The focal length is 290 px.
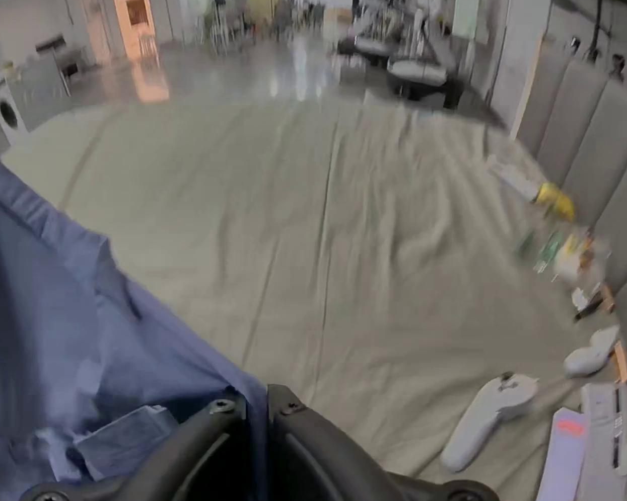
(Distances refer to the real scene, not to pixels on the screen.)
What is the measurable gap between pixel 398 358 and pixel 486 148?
664 millimetres

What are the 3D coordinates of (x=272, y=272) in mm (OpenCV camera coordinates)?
(-52, 28, 358)

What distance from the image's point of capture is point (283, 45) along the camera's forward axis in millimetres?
4468

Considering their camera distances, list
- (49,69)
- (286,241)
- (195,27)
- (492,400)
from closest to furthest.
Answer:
(492,400) → (286,241) → (49,69) → (195,27)

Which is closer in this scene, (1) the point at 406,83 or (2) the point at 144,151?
(2) the point at 144,151

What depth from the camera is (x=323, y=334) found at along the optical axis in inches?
12.16

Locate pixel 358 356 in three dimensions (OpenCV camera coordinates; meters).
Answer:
(0.052, 0.113, 0.295)

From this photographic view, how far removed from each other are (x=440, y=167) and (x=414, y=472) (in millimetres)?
550

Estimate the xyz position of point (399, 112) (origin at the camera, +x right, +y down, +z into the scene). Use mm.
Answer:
(266, -405, 773)

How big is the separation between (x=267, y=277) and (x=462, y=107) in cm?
296.8

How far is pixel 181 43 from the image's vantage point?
494.4 cm

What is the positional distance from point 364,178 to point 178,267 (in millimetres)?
354

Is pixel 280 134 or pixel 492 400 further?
pixel 280 134

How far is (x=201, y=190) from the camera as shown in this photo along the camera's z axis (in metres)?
0.462

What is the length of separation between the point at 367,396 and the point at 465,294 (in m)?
0.196

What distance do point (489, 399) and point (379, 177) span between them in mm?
401

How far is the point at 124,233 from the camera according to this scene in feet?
1.257

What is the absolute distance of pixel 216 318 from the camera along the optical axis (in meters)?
0.308

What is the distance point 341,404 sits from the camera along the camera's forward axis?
0.259 meters

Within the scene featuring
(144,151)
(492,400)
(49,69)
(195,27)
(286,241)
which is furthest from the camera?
(195,27)

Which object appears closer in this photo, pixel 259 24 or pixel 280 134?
pixel 280 134

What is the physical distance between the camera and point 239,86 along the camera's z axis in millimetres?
2599

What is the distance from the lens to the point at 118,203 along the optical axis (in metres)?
0.431
